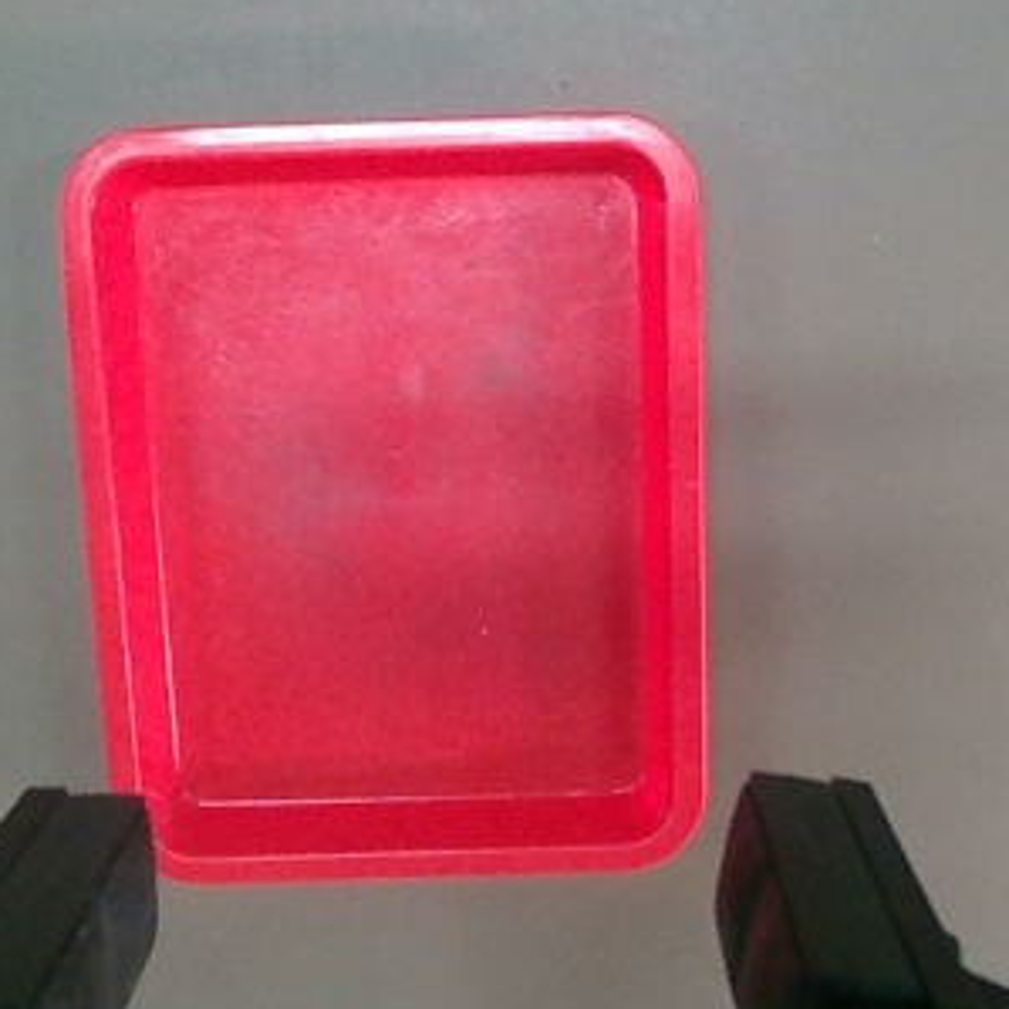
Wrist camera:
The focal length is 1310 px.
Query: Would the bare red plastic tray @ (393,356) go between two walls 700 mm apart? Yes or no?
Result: Yes
